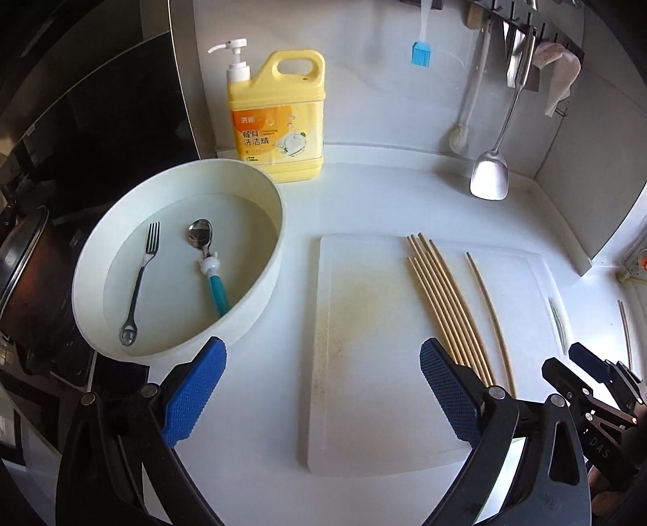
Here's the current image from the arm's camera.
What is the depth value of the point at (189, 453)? 7 in
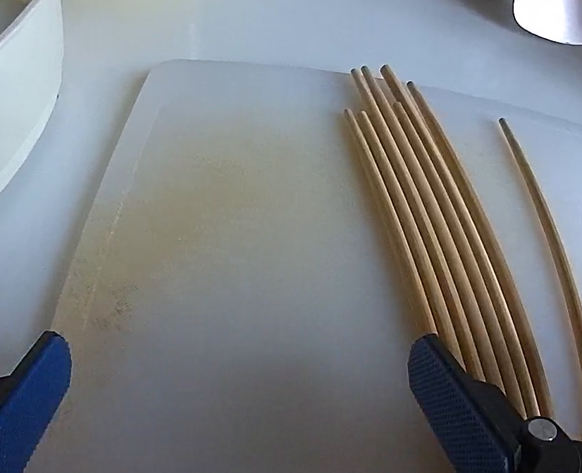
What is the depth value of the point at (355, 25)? 11 in
